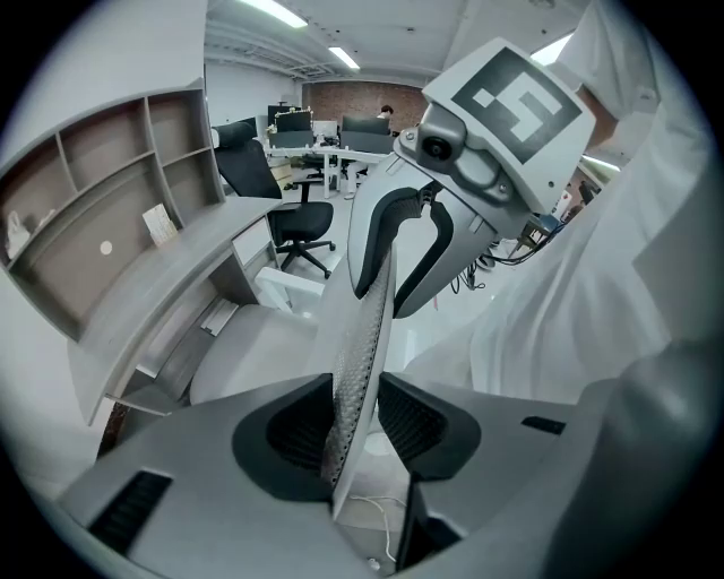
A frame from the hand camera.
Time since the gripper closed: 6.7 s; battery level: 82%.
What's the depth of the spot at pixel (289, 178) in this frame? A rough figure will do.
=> 263 cm.
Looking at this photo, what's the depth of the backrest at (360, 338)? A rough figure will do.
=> 10 cm.
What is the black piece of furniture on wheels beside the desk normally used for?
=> It is an office chair, normally used for sitting on while working at a desk.
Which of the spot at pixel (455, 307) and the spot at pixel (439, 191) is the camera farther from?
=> The spot at pixel (455, 307).
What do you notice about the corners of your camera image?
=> The corners are dark because the wide-angle view is roughly circular.
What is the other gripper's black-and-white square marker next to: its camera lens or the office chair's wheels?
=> Its camera lens
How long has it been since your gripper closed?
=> It has been 6.7 s since the gripper closed.
